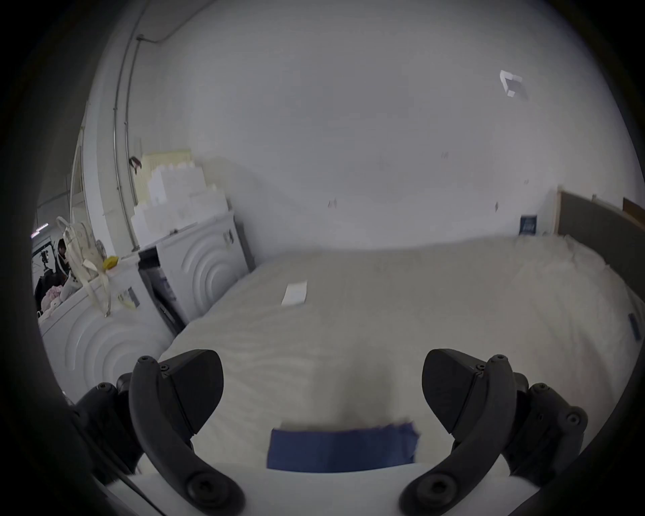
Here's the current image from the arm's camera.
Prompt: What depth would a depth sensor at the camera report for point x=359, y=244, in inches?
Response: 42.1

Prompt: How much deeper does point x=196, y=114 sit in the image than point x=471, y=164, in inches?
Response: 8.2

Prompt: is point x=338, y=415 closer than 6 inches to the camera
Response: No.

